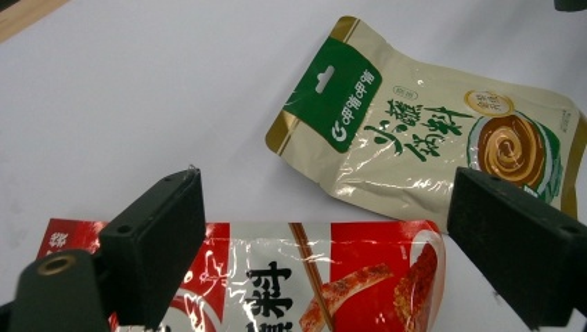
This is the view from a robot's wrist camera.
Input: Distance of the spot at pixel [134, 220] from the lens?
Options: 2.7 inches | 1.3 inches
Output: 2.7 inches
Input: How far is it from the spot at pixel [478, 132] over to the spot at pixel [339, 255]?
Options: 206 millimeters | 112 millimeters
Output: 112 millimeters
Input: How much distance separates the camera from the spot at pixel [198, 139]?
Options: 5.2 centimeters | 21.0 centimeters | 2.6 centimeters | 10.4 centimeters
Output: 21.0 centimeters
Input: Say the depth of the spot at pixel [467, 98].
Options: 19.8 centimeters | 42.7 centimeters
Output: 19.8 centimeters
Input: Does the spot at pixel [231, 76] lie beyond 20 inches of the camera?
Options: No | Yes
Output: No
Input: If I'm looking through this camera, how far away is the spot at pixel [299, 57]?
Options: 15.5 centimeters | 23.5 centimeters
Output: 23.5 centimeters
